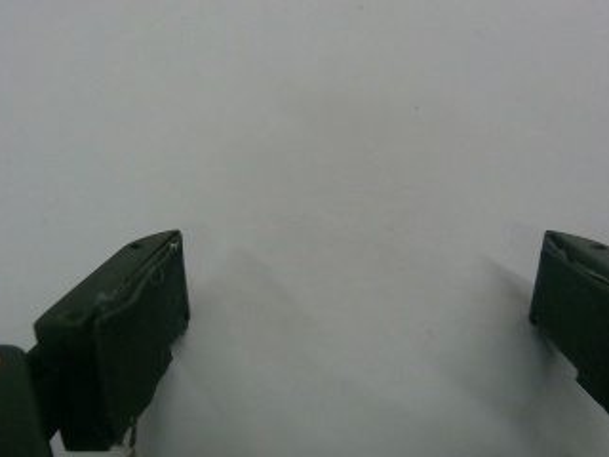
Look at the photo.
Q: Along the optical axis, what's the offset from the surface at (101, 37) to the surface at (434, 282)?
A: approx. -2.0 in
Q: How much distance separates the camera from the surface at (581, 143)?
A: approx. 5.0 in
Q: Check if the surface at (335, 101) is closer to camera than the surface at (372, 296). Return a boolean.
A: false
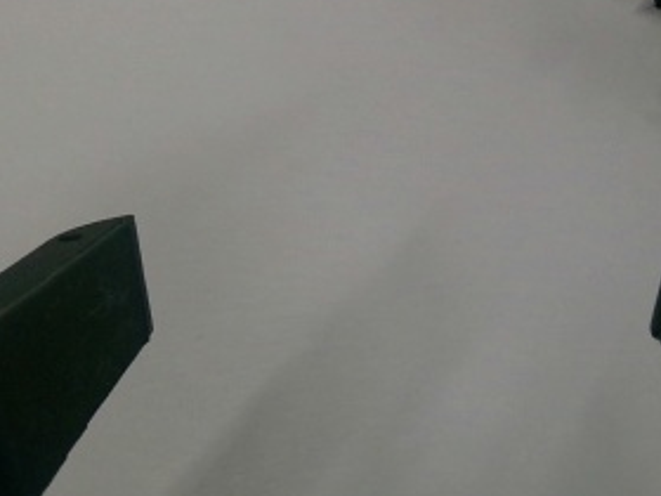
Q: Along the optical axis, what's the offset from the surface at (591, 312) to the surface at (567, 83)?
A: approx. 2.2 in
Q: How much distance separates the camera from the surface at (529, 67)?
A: approx. 9.1 in
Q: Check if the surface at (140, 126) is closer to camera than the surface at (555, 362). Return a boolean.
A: false
